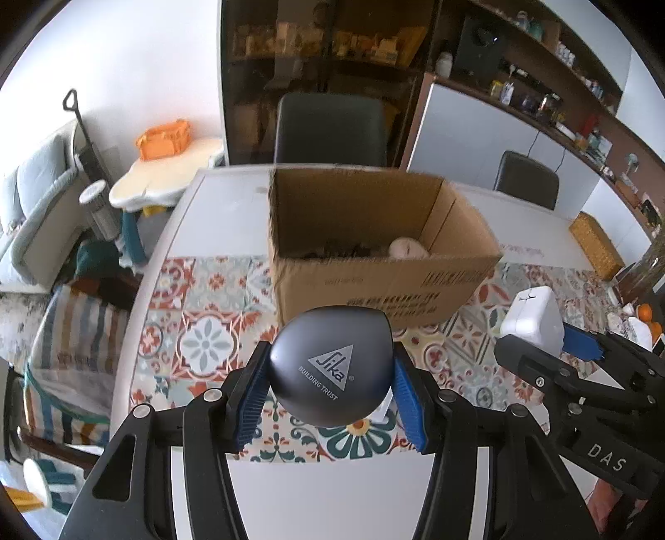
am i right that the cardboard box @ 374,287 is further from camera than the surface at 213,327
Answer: no
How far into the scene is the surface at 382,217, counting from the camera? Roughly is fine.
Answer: 14 inches
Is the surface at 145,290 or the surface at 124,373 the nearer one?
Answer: the surface at 124,373
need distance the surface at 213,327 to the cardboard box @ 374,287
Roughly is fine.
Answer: 8 inches
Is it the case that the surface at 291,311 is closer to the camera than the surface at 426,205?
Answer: yes
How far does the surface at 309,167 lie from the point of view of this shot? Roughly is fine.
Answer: 11 inches
